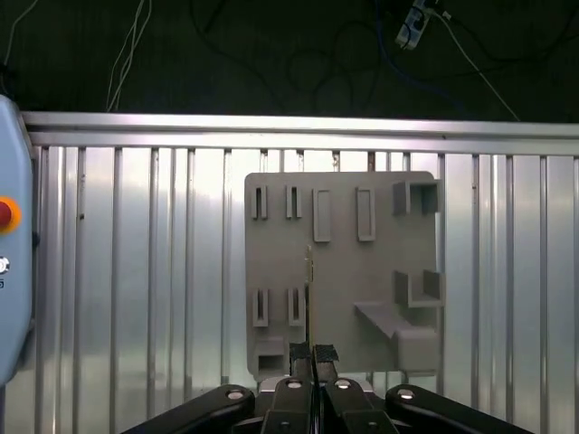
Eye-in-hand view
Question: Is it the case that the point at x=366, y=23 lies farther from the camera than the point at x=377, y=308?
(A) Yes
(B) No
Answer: A

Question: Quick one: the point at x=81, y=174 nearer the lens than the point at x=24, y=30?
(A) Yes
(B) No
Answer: A

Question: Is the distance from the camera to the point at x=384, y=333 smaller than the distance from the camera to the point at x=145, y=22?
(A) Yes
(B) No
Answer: A

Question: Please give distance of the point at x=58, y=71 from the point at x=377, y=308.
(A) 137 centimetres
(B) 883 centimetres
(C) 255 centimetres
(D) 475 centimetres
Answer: A

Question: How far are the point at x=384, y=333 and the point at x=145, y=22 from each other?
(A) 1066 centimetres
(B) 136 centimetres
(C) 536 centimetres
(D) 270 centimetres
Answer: B

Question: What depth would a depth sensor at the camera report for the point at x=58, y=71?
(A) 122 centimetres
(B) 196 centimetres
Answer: A

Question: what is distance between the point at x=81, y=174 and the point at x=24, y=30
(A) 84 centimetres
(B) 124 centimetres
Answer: B

